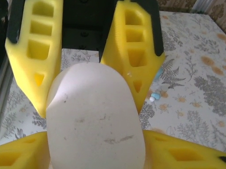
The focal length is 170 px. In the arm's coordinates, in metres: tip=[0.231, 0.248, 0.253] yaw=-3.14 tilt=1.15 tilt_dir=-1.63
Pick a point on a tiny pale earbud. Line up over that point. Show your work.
Tiny pale earbud: pixel (153, 97)
Going straight down, the gripper lands at: (95, 139)
Offset right in the image ≈ 0.174 m
Offset up in the image ≈ 0.186 m
Image right, in the arm's axes = (cos(yaw), sin(yaw)) = (cos(-3.14), sin(-3.14)) = (-1.000, -0.002)
Image up, in the arm's axes = (-sin(yaw), cos(yaw)) = (0.002, -1.000)
Move = offset right × image right + offset up × image up = 0.174 × (-1.000, -0.002) + 0.186 × (0.002, -1.000) = (-0.174, -0.186) m
New position = tip + move = (0.231, 0.248) + (-0.174, -0.186) = (0.057, 0.062) m
Distance to move = √((-0.174)² + (-0.186)²) = 0.255 m
Lined up to begin with (within 0.02 m)? 0.255 ≥ 0.02, so no
